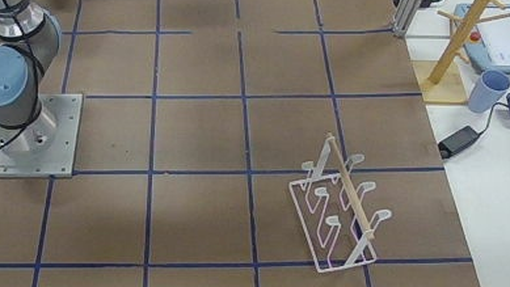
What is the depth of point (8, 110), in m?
1.067
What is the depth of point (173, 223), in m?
1.115
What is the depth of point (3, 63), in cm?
103.4
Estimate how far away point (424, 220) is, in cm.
111.1
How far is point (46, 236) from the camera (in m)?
1.098
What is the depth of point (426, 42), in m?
1.503
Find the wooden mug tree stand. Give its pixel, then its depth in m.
(447, 80), 1.402 m
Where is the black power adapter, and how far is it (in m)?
(449, 146), 1.280 m
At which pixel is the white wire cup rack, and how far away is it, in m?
(338, 235), 1.087 m
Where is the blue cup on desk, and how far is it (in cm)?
(492, 85), 130.5 cm
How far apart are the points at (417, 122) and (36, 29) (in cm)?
96.1
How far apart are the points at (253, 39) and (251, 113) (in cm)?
27.3
